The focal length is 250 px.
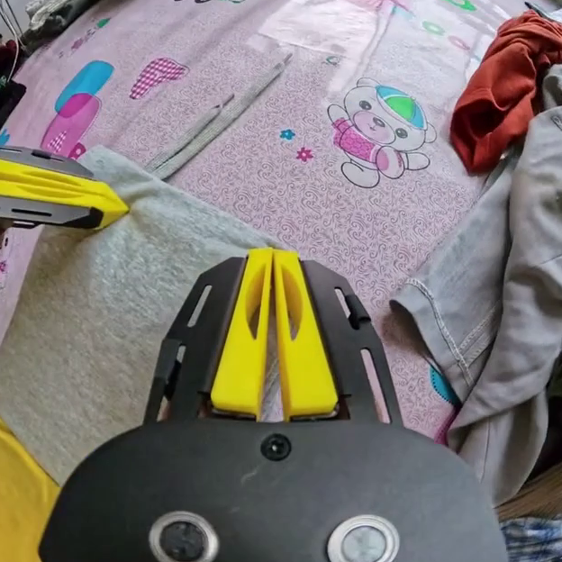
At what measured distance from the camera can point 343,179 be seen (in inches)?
8.73

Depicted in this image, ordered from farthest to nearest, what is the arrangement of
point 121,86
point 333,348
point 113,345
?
1. point 121,86
2. point 113,345
3. point 333,348

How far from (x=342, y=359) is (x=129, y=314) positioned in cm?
18.1

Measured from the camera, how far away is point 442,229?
211 millimetres

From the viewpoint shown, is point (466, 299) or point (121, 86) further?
point (121, 86)

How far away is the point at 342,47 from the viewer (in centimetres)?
23.2

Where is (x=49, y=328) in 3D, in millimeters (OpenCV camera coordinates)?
(-241, 58, 197)

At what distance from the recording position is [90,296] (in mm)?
189

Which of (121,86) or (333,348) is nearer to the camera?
(333,348)

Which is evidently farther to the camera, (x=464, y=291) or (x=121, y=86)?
(x=121, y=86)

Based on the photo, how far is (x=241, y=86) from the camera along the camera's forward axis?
235 millimetres

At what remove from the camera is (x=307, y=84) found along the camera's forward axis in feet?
0.760

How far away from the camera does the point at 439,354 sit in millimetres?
201

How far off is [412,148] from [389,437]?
26.4 centimetres

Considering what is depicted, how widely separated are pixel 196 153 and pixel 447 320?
29.5 centimetres

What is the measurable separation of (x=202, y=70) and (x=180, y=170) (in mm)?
155

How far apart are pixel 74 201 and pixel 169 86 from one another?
8.40 inches

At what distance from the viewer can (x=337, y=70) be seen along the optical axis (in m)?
0.230

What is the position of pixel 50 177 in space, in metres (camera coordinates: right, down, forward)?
(-0.186, -0.077, 0.140)

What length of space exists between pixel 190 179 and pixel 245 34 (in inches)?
9.67

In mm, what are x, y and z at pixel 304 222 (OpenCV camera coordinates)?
(22, -53, 222)

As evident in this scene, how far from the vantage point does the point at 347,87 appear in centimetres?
22.7

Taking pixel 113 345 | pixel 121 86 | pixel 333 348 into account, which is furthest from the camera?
pixel 121 86
